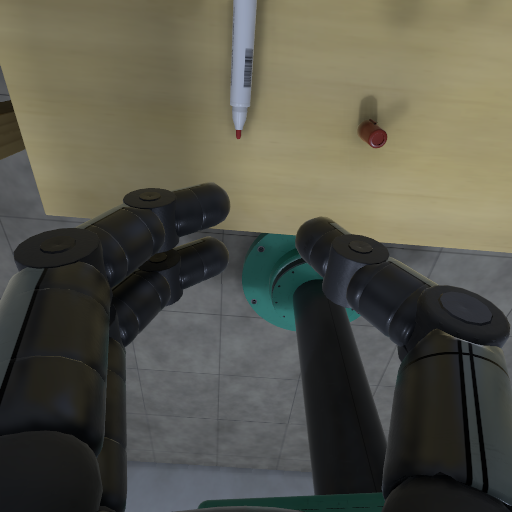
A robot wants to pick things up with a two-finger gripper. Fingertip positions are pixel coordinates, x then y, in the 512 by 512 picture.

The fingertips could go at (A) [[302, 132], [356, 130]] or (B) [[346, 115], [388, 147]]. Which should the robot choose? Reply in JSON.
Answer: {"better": "B", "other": "finger_hits_object"}

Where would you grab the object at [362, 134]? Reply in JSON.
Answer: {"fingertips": [[352, 150], [386, 109]]}

